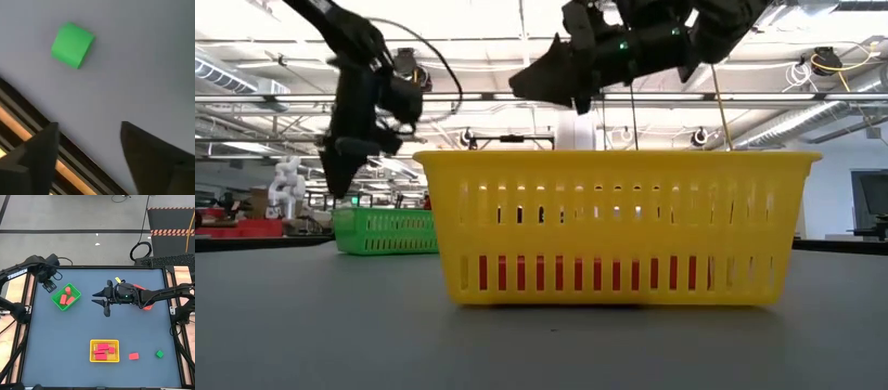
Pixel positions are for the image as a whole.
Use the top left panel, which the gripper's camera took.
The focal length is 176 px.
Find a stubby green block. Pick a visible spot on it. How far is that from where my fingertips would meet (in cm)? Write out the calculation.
Where the fingertips would meet: at (93, 130), depth ~ 11.0 cm
Stubby green block: at (73, 44), depth ~ 17.0 cm
Ahead = object depth - fingertip depth = 17.0 - 11.0 = 6.0 cm
Right of the fingertips ~ -1.4 cm
Down from the fingertips ~ -7.2 cm
Distance = sqrt(ahead**2 + right**2 + down**2) = sqrt(6.0**2 + (-1.4)**2 + (-7.2)**2) = 9.5 cm
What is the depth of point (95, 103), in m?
0.206
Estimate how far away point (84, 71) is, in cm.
19.5
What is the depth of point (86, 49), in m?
0.169
